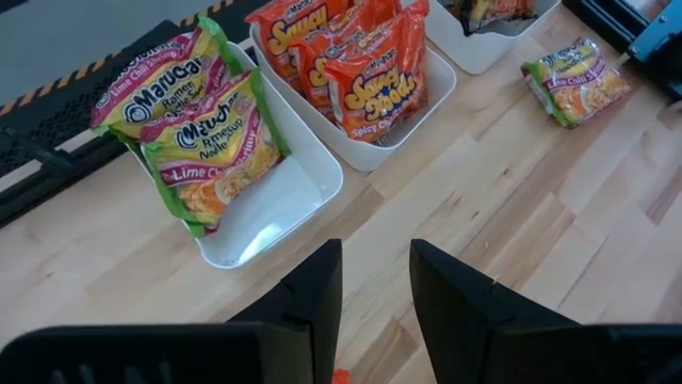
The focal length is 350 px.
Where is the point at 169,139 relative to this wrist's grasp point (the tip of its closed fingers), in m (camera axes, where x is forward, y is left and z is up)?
(0.157, 0.145, 0.063)

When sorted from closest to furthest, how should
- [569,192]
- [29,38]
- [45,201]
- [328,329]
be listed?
1. [328,329]
2. [45,201]
3. [569,192]
4. [29,38]

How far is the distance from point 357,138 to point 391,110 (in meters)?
0.044

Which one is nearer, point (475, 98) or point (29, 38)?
point (475, 98)

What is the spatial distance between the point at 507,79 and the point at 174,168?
457 mm

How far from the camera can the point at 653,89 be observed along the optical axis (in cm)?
53.5

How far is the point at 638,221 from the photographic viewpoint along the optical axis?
0.451 metres

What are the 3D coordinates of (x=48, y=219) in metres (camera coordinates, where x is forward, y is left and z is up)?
(0.337, 0.293, -0.023)

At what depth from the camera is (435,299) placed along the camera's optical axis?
8.3 centimetres

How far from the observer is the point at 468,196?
42.3 cm

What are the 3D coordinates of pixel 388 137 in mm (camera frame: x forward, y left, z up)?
(367, -47, 63)

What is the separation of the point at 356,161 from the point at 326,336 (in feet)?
1.056

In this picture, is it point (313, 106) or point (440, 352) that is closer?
point (440, 352)

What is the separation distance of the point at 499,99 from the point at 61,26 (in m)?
1.661

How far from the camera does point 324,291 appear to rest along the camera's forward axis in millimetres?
70

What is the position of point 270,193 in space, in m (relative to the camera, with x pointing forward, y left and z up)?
(0.377, 0.081, 0.003)

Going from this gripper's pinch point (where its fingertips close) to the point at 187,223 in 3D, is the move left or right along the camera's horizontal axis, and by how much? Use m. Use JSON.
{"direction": "left", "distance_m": 0.147}

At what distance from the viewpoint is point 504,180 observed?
1.441 feet

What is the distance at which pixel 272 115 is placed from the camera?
14.47 inches

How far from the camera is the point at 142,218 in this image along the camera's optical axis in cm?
35.3

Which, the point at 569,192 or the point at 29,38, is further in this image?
the point at 29,38

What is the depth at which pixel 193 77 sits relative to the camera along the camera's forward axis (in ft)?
1.004

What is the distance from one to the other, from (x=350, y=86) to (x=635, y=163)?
0.446 m

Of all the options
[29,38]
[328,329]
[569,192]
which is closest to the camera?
[328,329]

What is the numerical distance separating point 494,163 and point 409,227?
151 mm

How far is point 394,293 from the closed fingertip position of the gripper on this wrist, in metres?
0.278

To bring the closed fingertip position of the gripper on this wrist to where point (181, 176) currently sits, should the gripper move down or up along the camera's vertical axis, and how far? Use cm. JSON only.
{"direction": "up", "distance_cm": 3.5}
